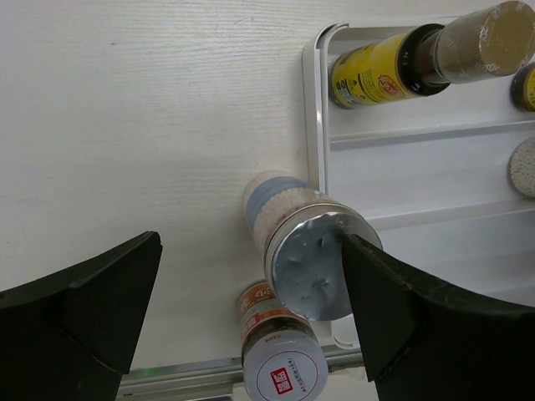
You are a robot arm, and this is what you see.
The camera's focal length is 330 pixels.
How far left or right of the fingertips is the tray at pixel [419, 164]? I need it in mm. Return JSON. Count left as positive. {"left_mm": -152}
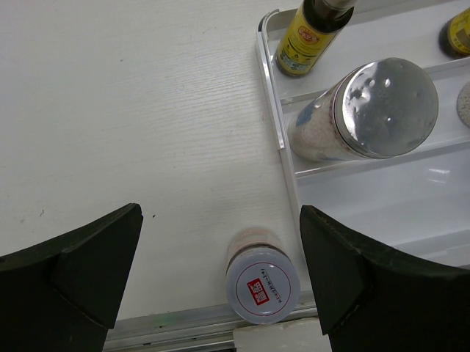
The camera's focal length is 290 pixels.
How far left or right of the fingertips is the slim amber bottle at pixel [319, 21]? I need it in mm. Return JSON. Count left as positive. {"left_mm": -68}
